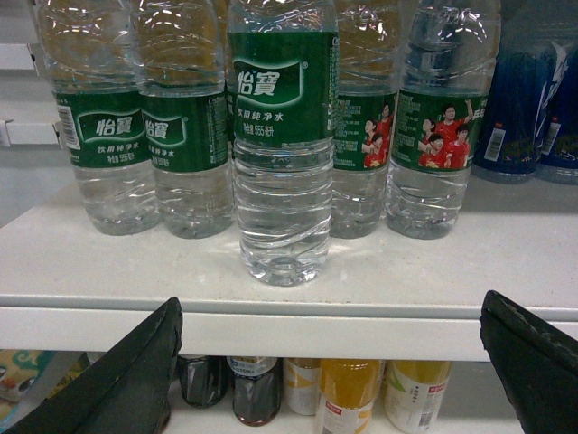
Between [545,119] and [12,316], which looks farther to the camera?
[545,119]

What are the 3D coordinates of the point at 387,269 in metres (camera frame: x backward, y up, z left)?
(-0.268, -0.032, -0.068)

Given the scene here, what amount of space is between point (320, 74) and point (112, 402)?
6.56 inches

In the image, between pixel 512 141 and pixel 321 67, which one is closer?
pixel 321 67

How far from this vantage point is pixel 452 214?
0.975 feet

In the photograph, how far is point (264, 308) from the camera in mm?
235

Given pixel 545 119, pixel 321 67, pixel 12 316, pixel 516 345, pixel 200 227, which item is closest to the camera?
pixel 516 345

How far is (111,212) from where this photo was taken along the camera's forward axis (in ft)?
0.97

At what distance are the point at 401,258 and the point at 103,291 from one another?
8.53 inches

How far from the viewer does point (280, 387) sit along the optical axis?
0.47 m

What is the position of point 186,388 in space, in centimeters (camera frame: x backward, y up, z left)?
(-46.9, -21.1, 14.2)

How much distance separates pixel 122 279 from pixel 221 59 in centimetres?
17.0

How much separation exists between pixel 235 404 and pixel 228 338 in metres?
0.27

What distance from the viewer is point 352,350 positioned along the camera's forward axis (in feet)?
0.77

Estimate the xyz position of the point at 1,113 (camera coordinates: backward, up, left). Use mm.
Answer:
(-514, 162, 421)

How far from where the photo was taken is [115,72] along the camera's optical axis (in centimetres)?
25.1

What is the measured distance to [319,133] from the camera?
0.652 ft

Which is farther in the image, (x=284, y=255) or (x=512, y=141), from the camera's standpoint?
(x=512, y=141)

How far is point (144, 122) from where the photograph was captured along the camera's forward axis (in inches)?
10.45

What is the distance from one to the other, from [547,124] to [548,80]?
0.188 ft

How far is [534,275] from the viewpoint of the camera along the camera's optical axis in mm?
264

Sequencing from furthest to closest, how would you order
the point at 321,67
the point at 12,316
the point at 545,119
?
the point at 545,119, the point at 12,316, the point at 321,67

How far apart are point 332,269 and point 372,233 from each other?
0.218ft
